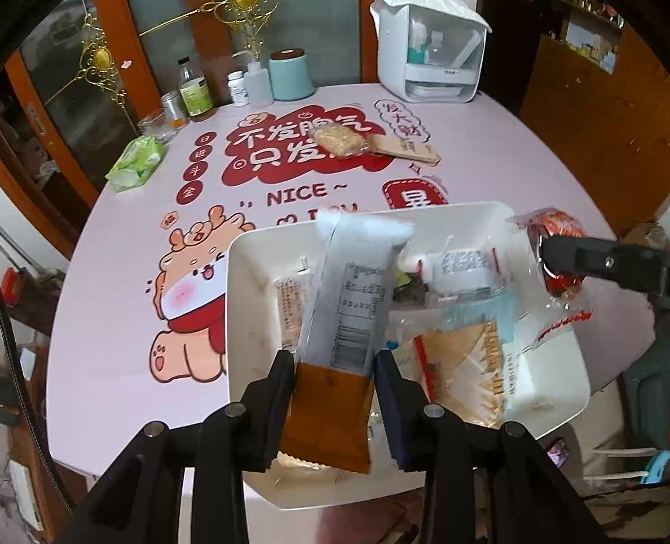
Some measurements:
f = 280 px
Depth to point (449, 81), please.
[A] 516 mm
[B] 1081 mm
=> [A] 516 mm
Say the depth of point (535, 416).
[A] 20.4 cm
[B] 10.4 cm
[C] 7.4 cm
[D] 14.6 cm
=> [A] 20.4 cm
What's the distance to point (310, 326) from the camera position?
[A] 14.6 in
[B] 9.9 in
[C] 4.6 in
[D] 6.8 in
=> [C] 4.6 in
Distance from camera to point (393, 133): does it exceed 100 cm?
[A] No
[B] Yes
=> [A] No
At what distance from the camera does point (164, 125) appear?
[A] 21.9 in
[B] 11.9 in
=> [A] 21.9 in
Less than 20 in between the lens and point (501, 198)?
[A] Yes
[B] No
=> [A] Yes
